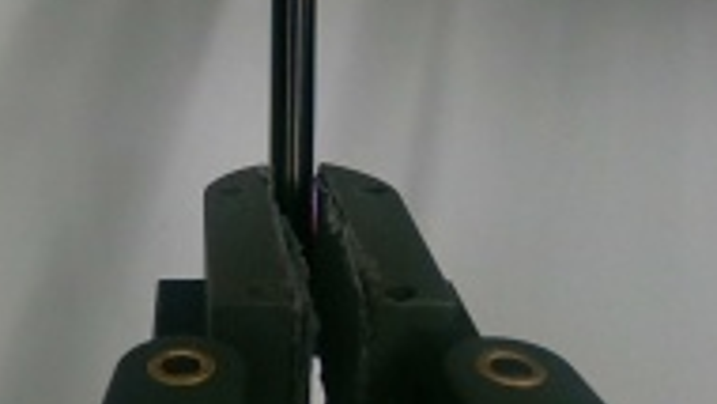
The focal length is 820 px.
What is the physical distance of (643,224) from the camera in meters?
0.216

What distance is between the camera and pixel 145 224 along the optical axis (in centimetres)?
18.6

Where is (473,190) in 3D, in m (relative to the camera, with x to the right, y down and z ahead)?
(0.027, -0.003, 0.210)

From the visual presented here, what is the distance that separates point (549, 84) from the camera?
0.753 ft

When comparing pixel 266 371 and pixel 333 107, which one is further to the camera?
pixel 333 107

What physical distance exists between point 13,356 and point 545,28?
16.5cm

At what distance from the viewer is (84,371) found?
16.8 cm

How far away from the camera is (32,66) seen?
19.7 centimetres

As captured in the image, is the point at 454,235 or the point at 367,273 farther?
the point at 454,235

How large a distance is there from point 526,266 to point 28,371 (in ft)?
0.383

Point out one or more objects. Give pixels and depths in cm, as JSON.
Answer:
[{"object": "brush handle", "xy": [292, 16], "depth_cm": 9.3}]

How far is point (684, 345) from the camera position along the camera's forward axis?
0.204 meters

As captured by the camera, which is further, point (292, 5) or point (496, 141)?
point (496, 141)

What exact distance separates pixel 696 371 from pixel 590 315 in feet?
0.085

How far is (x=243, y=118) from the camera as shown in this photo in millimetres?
204

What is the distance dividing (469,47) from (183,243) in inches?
3.83

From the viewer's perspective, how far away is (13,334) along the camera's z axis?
0.550ft

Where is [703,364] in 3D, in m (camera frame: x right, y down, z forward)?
(0.077, 0.037, 0.203)
